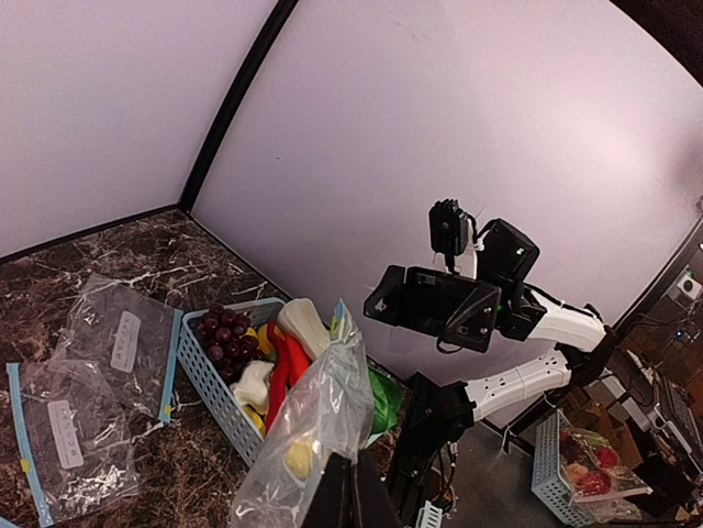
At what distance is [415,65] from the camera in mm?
672

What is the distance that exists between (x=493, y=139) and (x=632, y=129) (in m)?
0.298

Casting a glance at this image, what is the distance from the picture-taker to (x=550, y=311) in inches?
18.94

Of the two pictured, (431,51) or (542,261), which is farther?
(542,261)

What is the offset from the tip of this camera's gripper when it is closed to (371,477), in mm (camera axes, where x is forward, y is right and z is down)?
(-14, 5, -4)

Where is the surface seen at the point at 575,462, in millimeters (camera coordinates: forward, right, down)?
(685, 548, 462)

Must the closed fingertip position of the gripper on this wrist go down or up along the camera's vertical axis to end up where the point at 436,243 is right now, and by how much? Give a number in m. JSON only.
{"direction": "up", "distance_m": 0.077}

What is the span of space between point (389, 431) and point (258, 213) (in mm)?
570

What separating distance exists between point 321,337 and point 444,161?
16.79 inches

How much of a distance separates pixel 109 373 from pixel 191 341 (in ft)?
0.422

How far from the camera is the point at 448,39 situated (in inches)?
24.93

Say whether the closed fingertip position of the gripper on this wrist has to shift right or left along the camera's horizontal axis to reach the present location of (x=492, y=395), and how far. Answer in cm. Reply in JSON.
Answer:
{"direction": "right", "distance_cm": 25.5}

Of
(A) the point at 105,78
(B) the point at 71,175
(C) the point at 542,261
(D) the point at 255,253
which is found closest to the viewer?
(A) the point at 105,78

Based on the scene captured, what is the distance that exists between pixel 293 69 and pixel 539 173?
1.850 ft

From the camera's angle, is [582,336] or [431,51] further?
[431,51]

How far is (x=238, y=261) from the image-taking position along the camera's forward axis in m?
0.837

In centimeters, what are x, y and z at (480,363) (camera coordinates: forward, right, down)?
(81.0, 31.9, 22.5)

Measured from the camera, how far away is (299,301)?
1.757 ft

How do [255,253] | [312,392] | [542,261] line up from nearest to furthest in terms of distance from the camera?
[312,392] → [542,261] → [255,253]

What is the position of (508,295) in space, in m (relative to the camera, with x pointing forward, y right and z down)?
(0.440, 0.208, 0.037)

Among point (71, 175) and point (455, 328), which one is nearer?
point (455, 328)

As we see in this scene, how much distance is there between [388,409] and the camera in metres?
0.519

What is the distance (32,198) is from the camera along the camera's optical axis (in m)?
0.466

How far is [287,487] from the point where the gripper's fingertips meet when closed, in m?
0.021

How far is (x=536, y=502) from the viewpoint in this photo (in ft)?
0.253

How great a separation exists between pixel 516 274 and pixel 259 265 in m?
0.653

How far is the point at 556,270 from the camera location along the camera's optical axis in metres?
0.692
